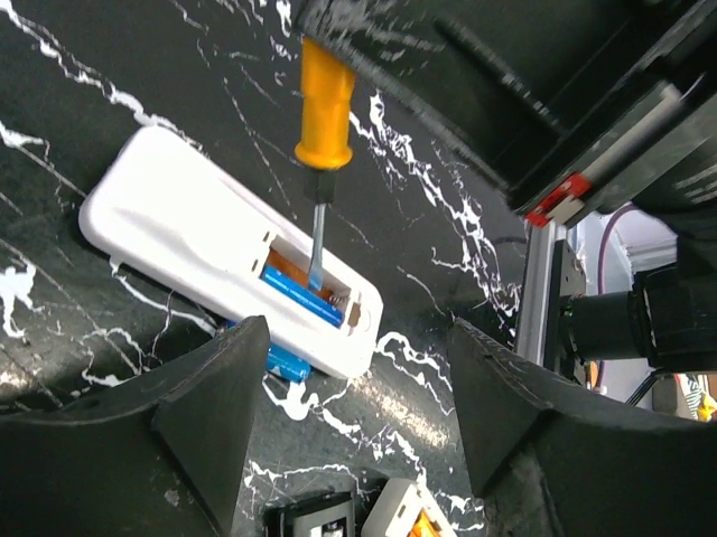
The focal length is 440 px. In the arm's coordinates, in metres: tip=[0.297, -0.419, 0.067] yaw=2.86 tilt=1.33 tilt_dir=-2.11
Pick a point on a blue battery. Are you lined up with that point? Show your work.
Blue battery: at (272, 276)
Where the gripper would land if lowered vertically: (293, 342)
Offset right in the image ≈ -0.012 m
Offset up in the image ≈ 0.024 m
Image right, in the arm's axes = (cos(yaw), sin(yaw)) = (cos(2.86), sin(2.86)) = (-0.961, 0.278)
Image up, in the arm's axes = (-sin(yaw), cos(yaw)) = (-0.278, -0.961)
Move = offset right × image right + offset up × image up = -0.012 × (-0.961, 0.278) + 0.024 × (-0.278, -0.961) = (0.005, -0.026) m
Target = tip + move = (0.297, -0.419) + (0.005, -0.026) = (0.302, -0.445) m
Length of the move = √(0.005² + (-0.026)²) = 0.026 m
Lined up (within 0.02 m)? 0.026 ≥ 0.02, so no
